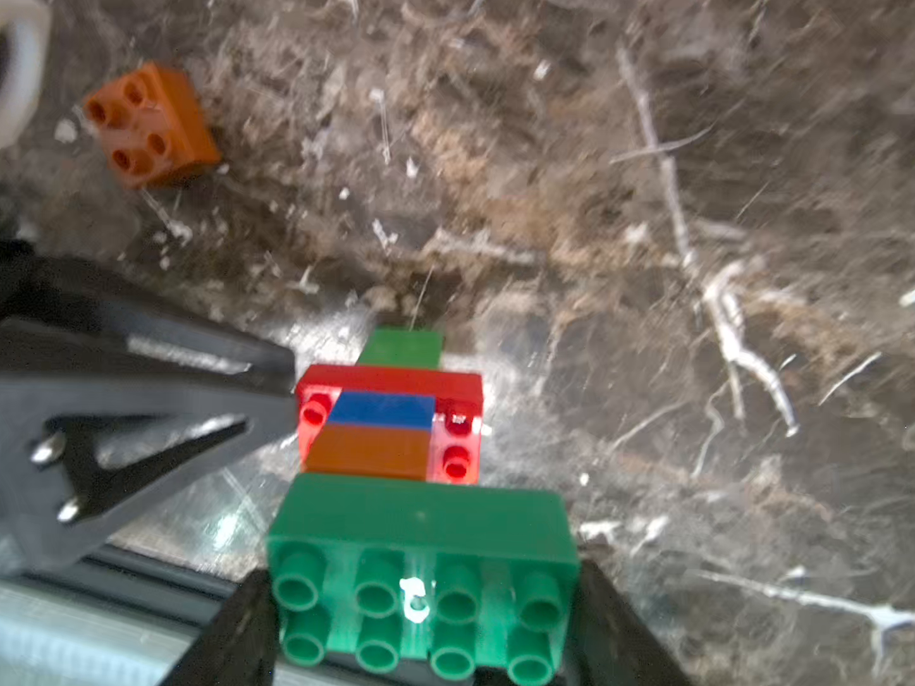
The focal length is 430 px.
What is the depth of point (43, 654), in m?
0.304
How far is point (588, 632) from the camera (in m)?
0.080
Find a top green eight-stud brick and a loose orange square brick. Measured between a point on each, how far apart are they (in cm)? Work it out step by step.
Top green eight-stud brick: pixel (420, 525), depth: about 9.0 cm
Loose orange square brick: pixel (151, 124), depth: about 15.5 cm
Difference across the image: about 14.9 cm
Depth difference = 15.5 - 9.0 = 6.5 cm
Distance = sqrt(difference across the image^2 + depth difference^2) = sqrt(14.9^2 + 6.5^2) = 16.3 cm
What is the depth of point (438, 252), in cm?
18.1
